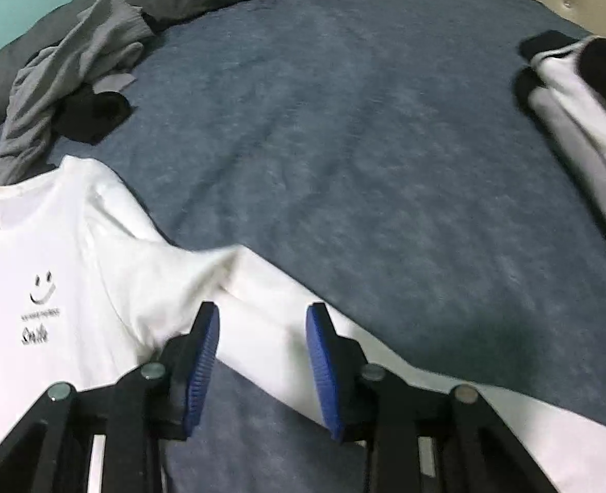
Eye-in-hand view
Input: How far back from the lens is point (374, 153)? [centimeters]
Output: 25.2 centimeters.
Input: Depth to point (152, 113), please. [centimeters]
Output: 35.9 centimeters.
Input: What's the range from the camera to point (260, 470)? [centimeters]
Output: 14.9 centimeters.
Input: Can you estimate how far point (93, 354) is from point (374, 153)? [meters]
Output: 0.271 meters.
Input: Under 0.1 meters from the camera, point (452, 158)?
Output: Nope.
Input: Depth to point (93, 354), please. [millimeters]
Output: 187 millimeters.
